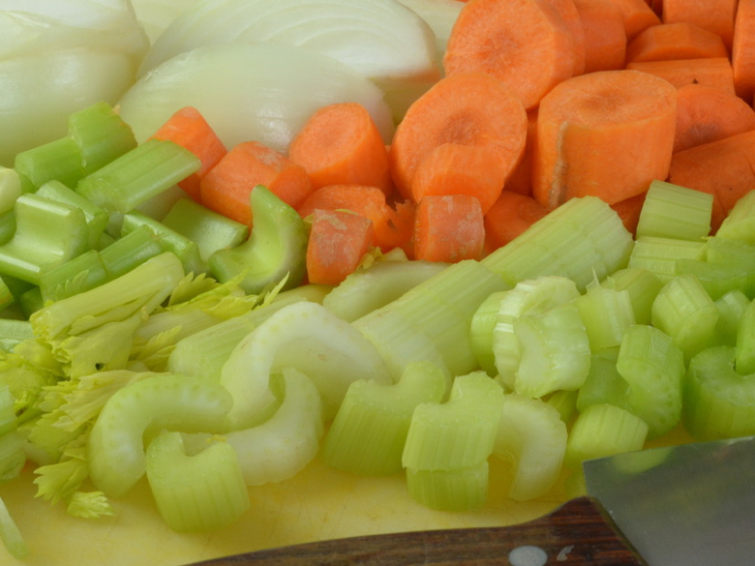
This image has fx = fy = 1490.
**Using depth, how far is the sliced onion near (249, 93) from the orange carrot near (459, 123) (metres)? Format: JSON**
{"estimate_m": 0.050}

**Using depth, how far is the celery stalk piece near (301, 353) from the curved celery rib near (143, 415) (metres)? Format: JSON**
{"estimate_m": 0.031}

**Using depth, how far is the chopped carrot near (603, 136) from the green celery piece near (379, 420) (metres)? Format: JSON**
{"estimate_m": 0.097}

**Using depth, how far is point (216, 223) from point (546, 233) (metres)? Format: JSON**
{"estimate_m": 0.072}

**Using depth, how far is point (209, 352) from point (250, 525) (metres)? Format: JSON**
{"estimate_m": 0.035}

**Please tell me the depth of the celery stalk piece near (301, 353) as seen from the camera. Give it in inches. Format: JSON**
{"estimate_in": 10.8}

